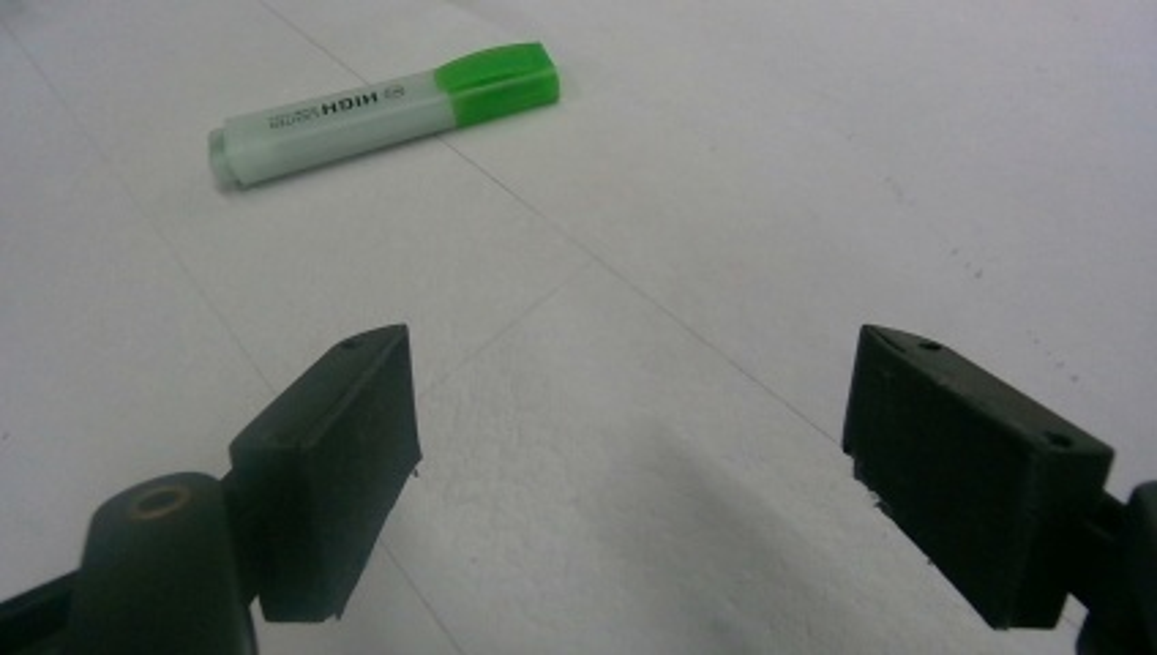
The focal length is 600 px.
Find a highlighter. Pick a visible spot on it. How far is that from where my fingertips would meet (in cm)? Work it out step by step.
Where the fingertips would meet: pixel (624, 361), depth: about 11.2 cm
Highlighter: pixel (274, 143), depth: about 19.6 cm
Forward = object depth - fingertip depth = 19.6 - 11.2 = 8.4 cm
Right of the fingertips: about -10.9 cm
Down from the fingertips: about -6.7 cm
Straight-line distance = sqrt(forward^2 + right^2 + down^2) = sqrt(8.4^2 + (-10.9)^2 + (-6.7)^2) = 15.3 cm
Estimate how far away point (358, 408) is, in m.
0.075
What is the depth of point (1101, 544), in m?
0.061
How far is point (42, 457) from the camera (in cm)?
15.3
